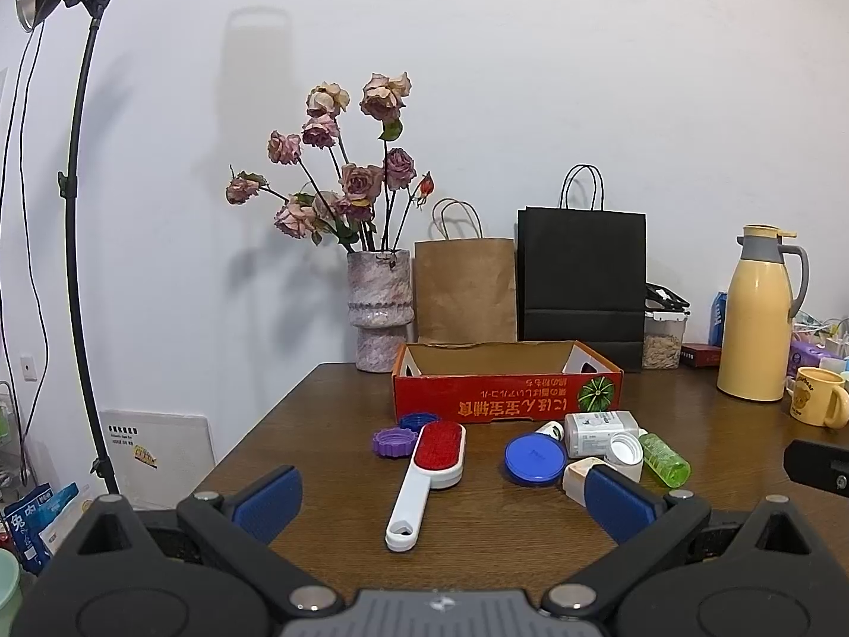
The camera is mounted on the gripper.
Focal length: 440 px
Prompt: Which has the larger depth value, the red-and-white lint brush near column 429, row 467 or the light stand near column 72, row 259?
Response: the light stand

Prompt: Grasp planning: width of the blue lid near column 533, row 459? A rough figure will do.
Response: 7 cm

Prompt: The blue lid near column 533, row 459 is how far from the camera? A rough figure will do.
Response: 45 cm

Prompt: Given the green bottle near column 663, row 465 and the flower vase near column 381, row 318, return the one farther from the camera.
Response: the flower vase

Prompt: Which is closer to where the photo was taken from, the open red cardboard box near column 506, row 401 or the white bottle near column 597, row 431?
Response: the white bottle

